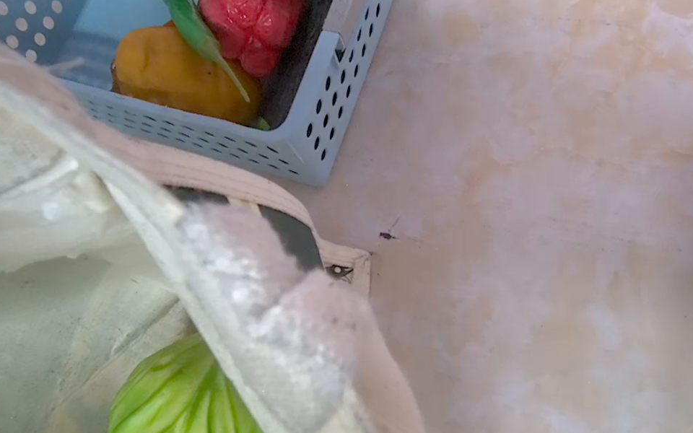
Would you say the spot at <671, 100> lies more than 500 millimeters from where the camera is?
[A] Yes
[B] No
B
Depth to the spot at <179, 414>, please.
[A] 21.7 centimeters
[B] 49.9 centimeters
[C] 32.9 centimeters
A
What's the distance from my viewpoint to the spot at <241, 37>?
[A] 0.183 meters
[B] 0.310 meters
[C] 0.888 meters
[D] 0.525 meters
B
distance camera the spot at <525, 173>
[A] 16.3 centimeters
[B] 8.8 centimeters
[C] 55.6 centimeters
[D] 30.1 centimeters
D
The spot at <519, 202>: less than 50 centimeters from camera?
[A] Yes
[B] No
A
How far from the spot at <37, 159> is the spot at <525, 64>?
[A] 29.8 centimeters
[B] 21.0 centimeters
A
